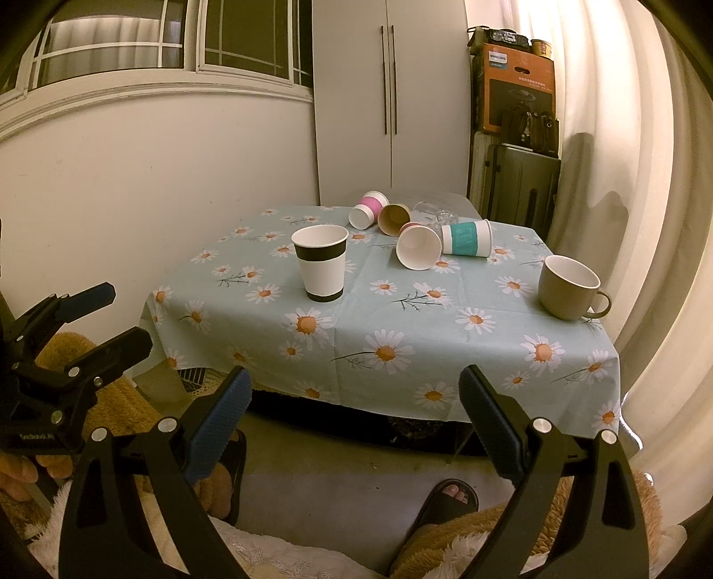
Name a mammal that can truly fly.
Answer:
A bat
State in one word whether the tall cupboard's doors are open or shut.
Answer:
Shut
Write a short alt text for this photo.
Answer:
Several cups and a mug sit on a table with a daisy-patterned cloth, seen from behind black gripper jaws.
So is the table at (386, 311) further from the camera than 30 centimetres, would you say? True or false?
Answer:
true
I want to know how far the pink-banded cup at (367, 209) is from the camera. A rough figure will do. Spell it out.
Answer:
fifty-eight centimetres
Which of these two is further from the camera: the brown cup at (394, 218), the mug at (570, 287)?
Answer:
the brown cup
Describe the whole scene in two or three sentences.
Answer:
A table covered with a pale blue floral cloth holds a mug and several paper cups, some of them lying on their sides. Behind it are a tall pale cupboard, a stack of items including an orange and black box, and long light curtains. Black gripper parts and a person's sandaled feet appear in the foreground.
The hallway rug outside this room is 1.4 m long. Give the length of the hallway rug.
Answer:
1.4 m
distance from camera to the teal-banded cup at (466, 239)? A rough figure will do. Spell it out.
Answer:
forty-five centimetres
